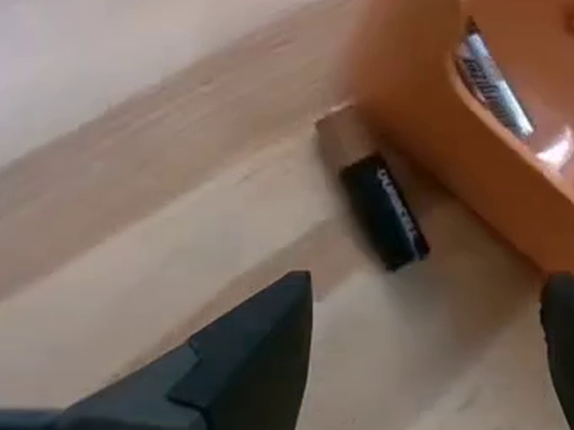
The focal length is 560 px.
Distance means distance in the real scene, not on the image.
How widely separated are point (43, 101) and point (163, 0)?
0.142 feet

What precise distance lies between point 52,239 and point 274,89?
7.1cm

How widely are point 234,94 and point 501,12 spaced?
0.107m

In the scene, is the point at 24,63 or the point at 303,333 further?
the point at 24,63

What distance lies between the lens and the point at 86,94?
0.498 ft

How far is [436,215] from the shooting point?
169mm

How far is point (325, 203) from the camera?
161mm

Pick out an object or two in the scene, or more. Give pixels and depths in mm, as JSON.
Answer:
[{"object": "orange bin", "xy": [550, 98], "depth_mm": 191}]

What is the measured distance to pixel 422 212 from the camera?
0.550 ft

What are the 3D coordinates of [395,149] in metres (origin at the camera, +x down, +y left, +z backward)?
(-0.020, -0.034, -0.168)

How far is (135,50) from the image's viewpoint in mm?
158

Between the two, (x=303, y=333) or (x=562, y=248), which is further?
(x=562, y=248)

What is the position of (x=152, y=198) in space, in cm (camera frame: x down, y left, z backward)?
(-0.4, 3.3, -15.0)

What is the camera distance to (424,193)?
169mm

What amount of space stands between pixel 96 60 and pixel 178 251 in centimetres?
5.5

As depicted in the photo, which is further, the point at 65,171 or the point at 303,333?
the point at 65,171

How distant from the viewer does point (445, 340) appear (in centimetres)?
16.0

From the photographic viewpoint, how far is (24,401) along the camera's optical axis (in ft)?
0.436
